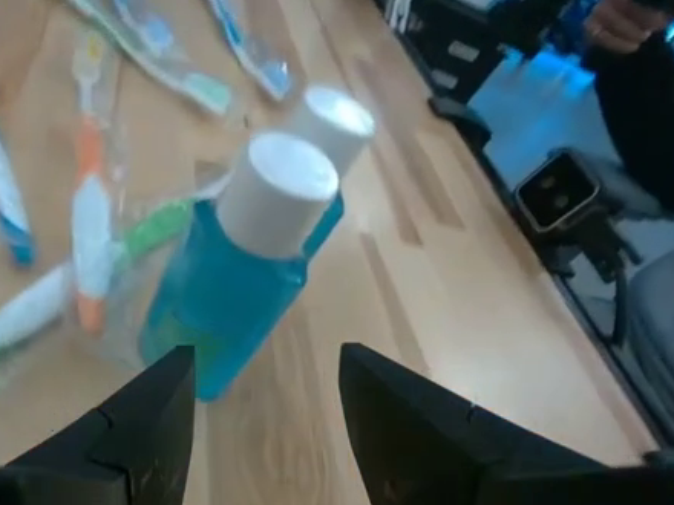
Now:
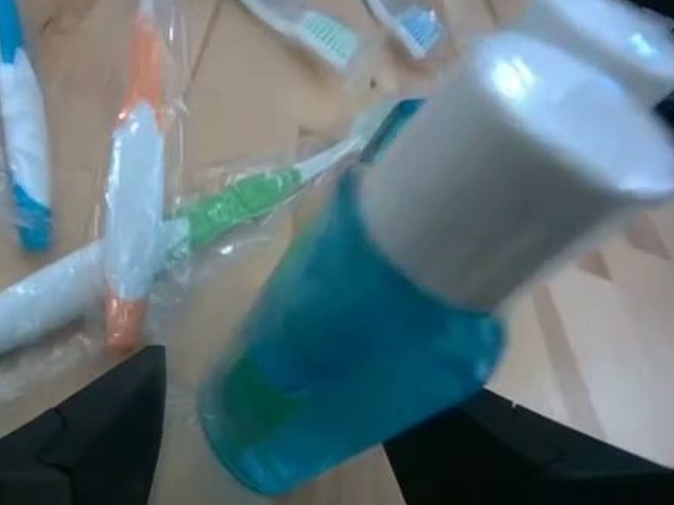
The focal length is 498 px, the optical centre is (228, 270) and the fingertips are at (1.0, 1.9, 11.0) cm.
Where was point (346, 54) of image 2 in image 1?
[224, 103]
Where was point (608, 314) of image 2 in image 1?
[423, 272]
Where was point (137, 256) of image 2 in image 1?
[97, 269]
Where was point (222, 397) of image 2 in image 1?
[155, 339]
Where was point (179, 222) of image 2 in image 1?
[120, 244]
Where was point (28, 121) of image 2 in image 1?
[3, 176]
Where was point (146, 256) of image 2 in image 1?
[102, 269]
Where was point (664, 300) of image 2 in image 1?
[459, 258]
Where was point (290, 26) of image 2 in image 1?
[180, 86]
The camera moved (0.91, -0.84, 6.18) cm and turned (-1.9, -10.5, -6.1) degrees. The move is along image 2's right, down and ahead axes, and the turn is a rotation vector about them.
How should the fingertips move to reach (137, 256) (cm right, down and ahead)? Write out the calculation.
In image 1: (97, 269)
Lens distortion: small
Corrected for the turn = (97, 269) rotated by (1.9, 10.5, 6.1) degrees = (193, 244)
Shift in x = 193 - 137 = 56 px
Pixels from centre = 193 - 228 = -35 px
Depth = (focal length · move right - pixels from centre · move ahead) / shift = (498 · 0.91 - (-35) · 6.18) / 56 = (453.18 - (-216.3)) / 56 = 669.48 / 56 = 12.0 cm
Right of the camera = (x - centre x) · depth / focal length = (137 - 228) · 12.0 / 498 = -2.2 cm
Down from the camera = (y - centre y) · depth / focal length = (256 - 270) · 12.0 / 498 = -0.3 cm
Offset = (right, down, depth) - fingertips = (-2.2, -0.3, 12.0) - (1.0, 1.9, 11.0) = (-3.2, -2.2, 1.0) cm
Between the fingers? no
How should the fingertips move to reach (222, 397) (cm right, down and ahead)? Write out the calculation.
In image 1: (155, 339)
Lens distortion: small
Corrected for the turn = (155, 339) rotated by (1.9, 10.5, 6.1) degrees = (241, 318)
Shift in y = 318 - 397 = -79 px
Pixels from centre = 318 - 270 = 48 px
Depth = (focal length · move down - pixels from centre · move ahead) / shift = (498 · (-0.84) - 48 · 6.18) / (-79) = (-418.32 - 296.64) / (-79) = -714.96 / (-79) = 9.1 cm
Right of the camera = (x - centre x) · depth / focal length = (222 - 228) · 9.1 / 498 = -0.1 cm
Down from the camera = (y - centre y) · depth / focal length = (397 - 270) · 9.1 / 498 = 2.3 cm
Offset = (right, down, depth) - fingertips = (-0.1, 2.3, 9.1) - (1.0, 1.9, 11.0) = (-1.1, 0.4, -1.9) cm
Between the fingers? yes
